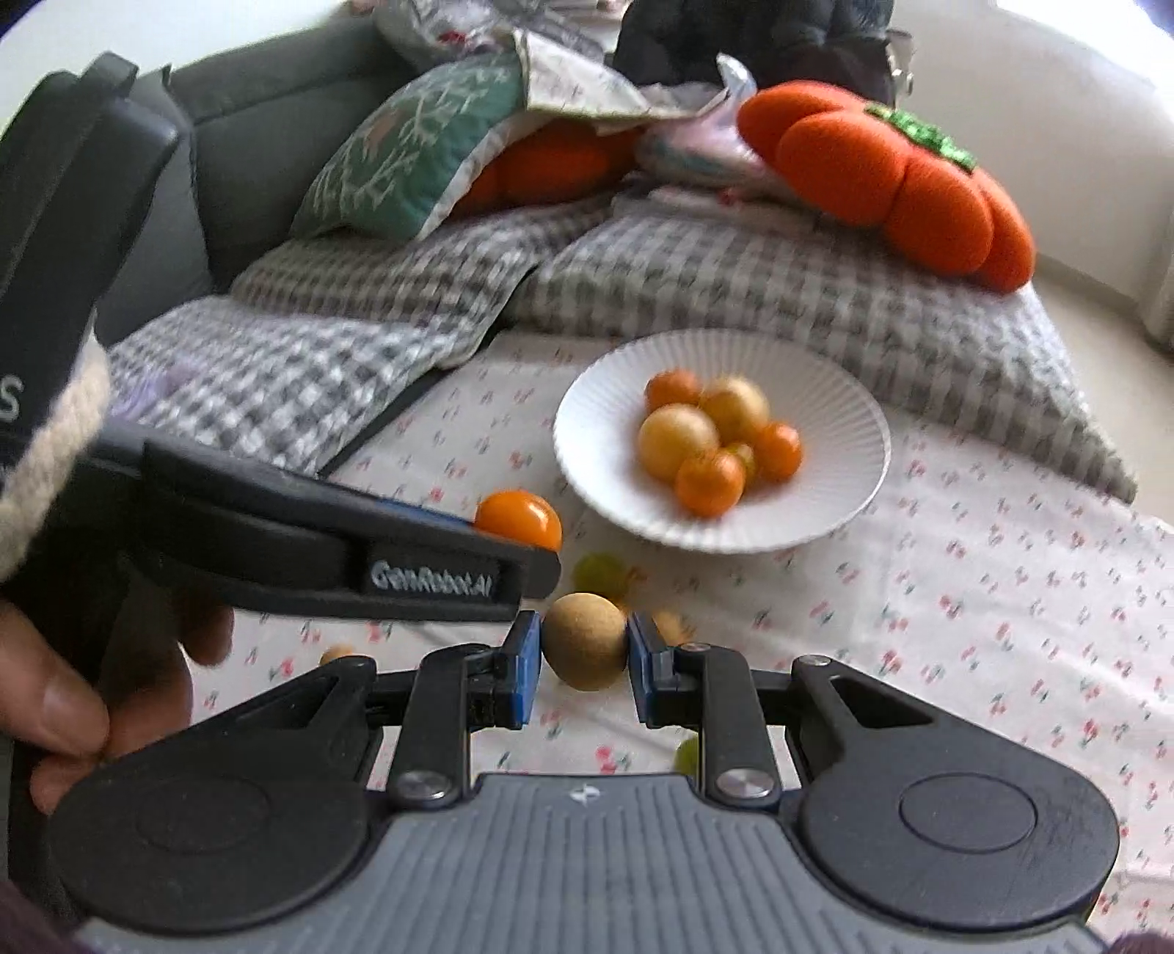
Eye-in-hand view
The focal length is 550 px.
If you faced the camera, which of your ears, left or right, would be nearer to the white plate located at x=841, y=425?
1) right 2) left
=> 2) left
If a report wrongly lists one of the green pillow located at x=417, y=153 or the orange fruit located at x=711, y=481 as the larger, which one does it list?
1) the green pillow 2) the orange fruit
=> 2) the orange fruit
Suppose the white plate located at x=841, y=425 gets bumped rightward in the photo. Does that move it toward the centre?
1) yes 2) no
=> 2) no
